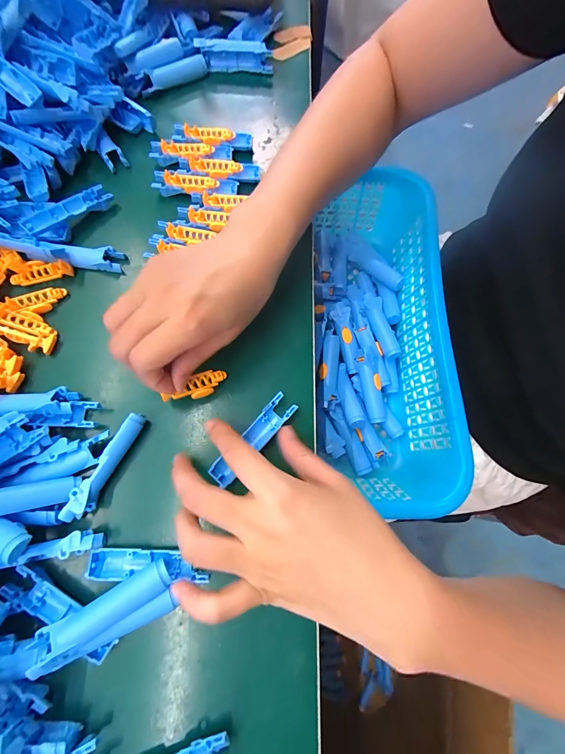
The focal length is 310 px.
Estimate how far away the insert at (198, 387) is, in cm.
23.3
